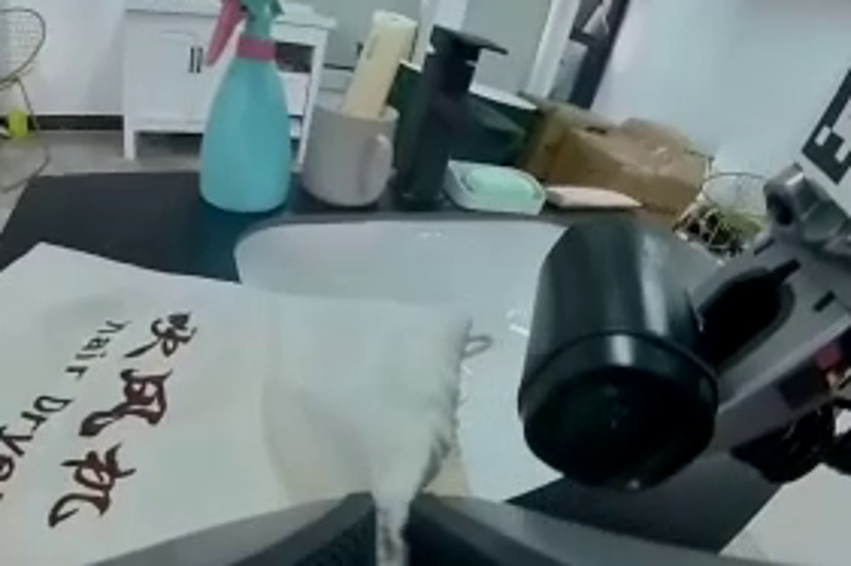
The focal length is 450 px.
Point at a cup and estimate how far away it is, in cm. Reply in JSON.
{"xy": [349, 155], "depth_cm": 40.4}
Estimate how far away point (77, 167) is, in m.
1.909
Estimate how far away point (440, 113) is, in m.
0.433
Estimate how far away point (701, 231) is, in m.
2.832
